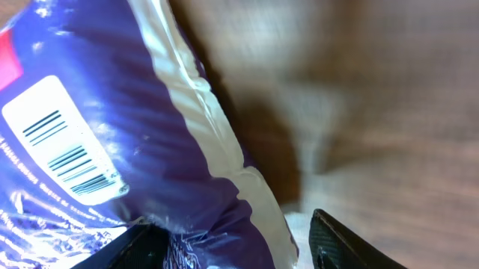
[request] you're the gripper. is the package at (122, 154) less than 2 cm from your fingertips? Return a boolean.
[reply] false
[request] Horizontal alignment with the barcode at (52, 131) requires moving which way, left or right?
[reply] left
